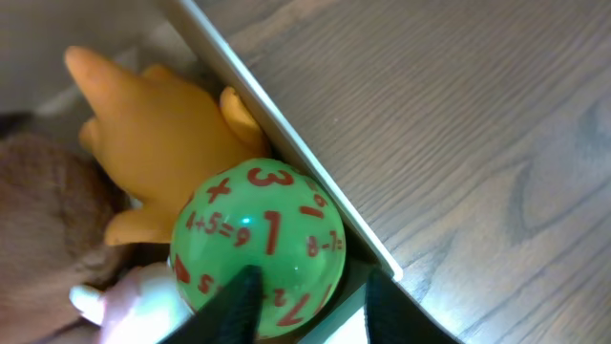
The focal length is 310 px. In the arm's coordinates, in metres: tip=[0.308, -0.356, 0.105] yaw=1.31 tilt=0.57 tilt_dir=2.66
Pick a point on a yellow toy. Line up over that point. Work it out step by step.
Yellow toy: pixel (164, 139)
Going straight down, the gripper lands at: (304, 282)
Gap right in the image ~ -0.057 m
Gap up in the image ~ 0.052 m
Image right, in the arm's axes = (cos(yaw), sin(yaw)) = (cos(1.31), sin(1.31)) = (0.258, 0.966)
Image up, in the arm's axes = (-sin(yaw), cos(yaw)) = (-0.966, 0.258)
Move = gap right * image right + gap up * image up = -0.057 * (0.258, 0.966) + 0.052 * (-0.966, 0.258) = (-0.065, -0.042) m
Target = tip + move = (0.308, -0.356) + (-0.065, -0.042) = (0.243, -0.398) m
Distance to move = sqrt((-0.065)**2 + (-0.042)**2) = 0.077 m
Lined up to begin with (within 0.02 m)? 0.077 >= 0.02, so no
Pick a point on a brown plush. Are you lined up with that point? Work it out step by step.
Brown plush: pixel (60, 204)
Going straight down, the gripper lands at: (304, 282)
Gap right in the image ~ -0.096 m
Gap up in the image ~ 0.023 m
Image right, in the arm's axes = (cos(yaw), sin(yaw)) = (cos(1.31), sin(1.31)) = (0.258, 0.966)
Image up, in the arm's axes = (-sin(yaw), cos(yaw)) = (-0.966, 0.258)
Move = gap right * image right + gap up * image up = -0.096 * (0.258, 0.966) + 0.023 * (-0.966, 0.258) = (-0.047, -0.087) m
Target = tip + move = (0.308, -0.356) + (-0.047, -0.087) = (0.261, -0.443) m
Distance to move = sqrt((-0.047)**2 + (-0.087)**2) = 0.099 m
Lined up (within 0.02 m)? 0.099 >= 0.02, so no
